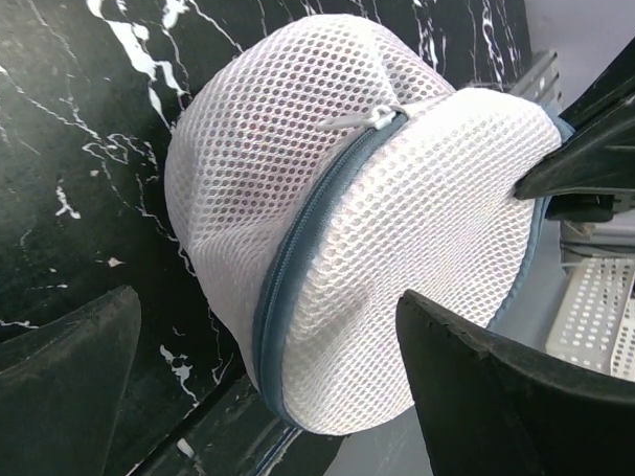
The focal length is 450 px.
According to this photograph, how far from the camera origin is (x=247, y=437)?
0.281 metres

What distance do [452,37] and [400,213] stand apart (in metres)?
0.361

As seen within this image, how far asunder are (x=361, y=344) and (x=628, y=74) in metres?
0.152

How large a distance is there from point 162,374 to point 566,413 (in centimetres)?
20.8

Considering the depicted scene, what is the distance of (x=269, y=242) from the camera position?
15.6 cm

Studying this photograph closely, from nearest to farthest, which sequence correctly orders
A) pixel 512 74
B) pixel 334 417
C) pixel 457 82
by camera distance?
pixel 334 417 < pixel 457 82 < pixel 512 74

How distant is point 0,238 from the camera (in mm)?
171

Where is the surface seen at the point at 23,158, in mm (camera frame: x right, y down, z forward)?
(-122, -33, 176)

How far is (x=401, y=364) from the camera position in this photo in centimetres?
19.7

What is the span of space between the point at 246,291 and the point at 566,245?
2.395ft

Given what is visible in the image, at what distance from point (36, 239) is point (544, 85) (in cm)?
66.4

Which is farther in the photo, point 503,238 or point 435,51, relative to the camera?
point 435,51

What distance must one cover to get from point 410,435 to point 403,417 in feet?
0.082

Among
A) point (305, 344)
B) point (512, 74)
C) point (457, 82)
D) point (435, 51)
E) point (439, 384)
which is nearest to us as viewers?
point (439, 384)

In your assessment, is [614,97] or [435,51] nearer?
[614,97]

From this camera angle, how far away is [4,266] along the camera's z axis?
0.568 feet

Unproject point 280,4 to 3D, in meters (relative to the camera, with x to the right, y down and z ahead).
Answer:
(-0.023, -0.145, 0.279)

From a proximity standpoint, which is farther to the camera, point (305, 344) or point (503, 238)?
point (503, 238)

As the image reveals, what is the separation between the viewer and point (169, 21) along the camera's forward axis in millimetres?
223

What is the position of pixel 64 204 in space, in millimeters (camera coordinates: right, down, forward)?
(-112, -15, 190)

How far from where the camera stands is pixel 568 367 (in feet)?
0.276

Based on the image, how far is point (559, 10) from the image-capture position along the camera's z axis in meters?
0.613

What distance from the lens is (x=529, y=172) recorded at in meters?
0.197
